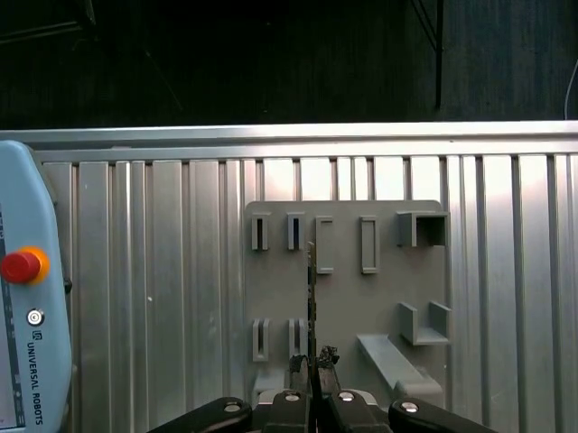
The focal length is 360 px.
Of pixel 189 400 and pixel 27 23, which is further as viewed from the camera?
pixel 27 23

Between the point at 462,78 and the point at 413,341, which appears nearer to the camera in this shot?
the point at 413,341

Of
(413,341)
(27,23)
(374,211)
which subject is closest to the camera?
(413,341)

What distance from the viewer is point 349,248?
1.231 ft

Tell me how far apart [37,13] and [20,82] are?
0.232 metres

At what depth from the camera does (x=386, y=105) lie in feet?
3.940

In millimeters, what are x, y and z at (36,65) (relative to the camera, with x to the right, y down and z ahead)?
(-846, -526, 1193)

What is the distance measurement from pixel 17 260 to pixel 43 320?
0.064m

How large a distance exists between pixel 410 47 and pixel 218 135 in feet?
3.568

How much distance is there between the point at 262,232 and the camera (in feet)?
1.187

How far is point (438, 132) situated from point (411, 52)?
989mm

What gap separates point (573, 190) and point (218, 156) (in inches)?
15.25

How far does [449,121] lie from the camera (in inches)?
47.43

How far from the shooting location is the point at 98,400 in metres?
0.379

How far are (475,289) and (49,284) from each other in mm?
432

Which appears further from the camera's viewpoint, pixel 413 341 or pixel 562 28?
pixel 562 28

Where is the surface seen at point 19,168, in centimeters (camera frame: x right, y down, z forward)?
(-25.7, -5.1, 33.9)

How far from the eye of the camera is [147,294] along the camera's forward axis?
1.244 ft

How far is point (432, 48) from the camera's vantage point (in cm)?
121.2

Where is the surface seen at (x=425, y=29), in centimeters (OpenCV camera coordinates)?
(44.4, -61.9, 114.1)

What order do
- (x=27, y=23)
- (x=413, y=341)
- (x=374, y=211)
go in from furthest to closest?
(x=27, y=23)
(x=374, y=211)
(x=413, y=341)

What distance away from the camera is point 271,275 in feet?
1.232

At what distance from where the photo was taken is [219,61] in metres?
1.198
